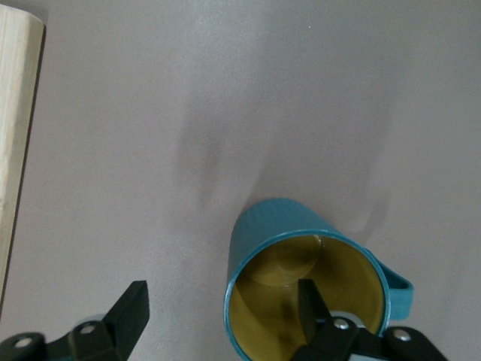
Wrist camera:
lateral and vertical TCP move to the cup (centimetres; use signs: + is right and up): +2, -3
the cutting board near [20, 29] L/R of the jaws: left
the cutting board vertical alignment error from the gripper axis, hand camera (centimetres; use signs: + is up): +16
